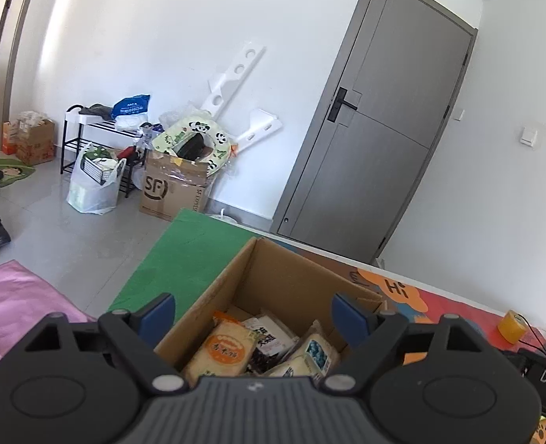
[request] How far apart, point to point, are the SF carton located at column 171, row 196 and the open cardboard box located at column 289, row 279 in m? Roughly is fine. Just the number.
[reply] 1.5
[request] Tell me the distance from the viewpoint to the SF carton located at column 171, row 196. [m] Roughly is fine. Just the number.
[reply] 1.6
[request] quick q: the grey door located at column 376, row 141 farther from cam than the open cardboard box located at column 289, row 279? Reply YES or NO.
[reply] YES.
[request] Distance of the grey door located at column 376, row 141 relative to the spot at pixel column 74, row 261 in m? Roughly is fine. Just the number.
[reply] 1.9
